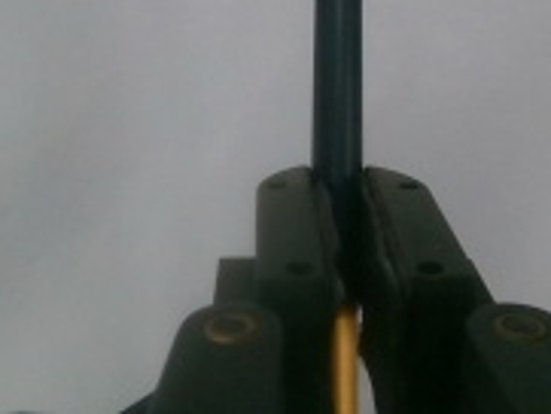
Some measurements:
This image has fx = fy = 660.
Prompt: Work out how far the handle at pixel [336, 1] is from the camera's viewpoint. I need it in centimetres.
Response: about 8.7 cm

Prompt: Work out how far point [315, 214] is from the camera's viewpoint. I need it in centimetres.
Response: about 8.6 cm

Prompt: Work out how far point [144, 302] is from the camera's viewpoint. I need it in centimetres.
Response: about 15.8 cm

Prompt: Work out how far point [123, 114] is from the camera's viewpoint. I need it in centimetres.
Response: about 16.0 cm

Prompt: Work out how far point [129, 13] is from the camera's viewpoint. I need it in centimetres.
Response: about 16.2 cm

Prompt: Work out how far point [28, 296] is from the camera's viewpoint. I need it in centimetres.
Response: about 15.3 cm

